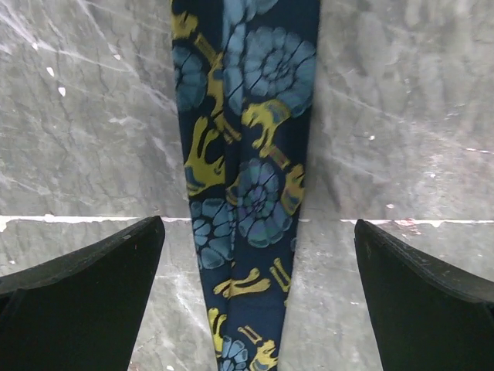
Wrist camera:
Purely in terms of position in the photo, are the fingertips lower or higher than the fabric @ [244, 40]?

lower

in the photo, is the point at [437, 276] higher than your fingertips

no

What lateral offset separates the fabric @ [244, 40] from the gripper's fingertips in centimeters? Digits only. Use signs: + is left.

0.7

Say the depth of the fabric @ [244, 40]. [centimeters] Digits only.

14.9

